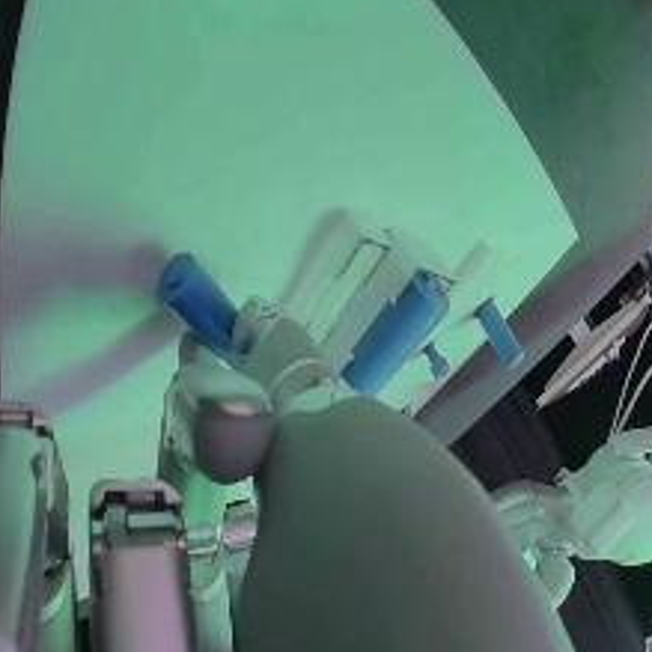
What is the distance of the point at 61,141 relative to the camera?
78 millimetres

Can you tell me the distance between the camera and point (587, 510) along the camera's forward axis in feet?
1.107

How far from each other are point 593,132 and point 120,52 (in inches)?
10.16

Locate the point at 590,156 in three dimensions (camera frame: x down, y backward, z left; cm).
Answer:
(-10.0, -23.7, -17.7)

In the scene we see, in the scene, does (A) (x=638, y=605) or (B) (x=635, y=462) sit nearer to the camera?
(B) (x=635, y=462)

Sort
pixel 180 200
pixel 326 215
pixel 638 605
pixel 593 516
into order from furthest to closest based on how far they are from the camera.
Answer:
pixel 638 605 > pixel 593 516 > pixel 326 215 > pixel 180 200

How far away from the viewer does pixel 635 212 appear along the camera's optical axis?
15.38 inches

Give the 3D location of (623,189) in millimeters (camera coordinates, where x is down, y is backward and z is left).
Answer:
(-115, -316, -274)

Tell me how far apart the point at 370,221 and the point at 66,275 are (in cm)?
11.1

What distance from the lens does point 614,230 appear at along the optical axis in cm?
39.0

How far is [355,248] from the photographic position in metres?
0.148

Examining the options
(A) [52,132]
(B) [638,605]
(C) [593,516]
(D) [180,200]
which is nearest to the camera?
(A) [52,132]

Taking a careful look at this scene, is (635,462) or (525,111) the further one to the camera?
(635,462)

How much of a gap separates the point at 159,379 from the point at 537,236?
0.259 metres

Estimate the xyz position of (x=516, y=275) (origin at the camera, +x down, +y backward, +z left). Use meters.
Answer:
(-0.036, -0.298, -0.148)

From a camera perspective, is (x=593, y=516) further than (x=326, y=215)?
Yes

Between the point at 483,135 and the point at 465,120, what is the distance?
17 mm

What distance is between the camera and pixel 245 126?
0.347ft

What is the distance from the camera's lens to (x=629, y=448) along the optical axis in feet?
1.158

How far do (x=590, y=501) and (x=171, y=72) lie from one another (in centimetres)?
43.6

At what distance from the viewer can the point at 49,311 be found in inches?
4.00

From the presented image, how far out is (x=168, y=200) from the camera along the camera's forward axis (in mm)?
106

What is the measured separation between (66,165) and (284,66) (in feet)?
0.188
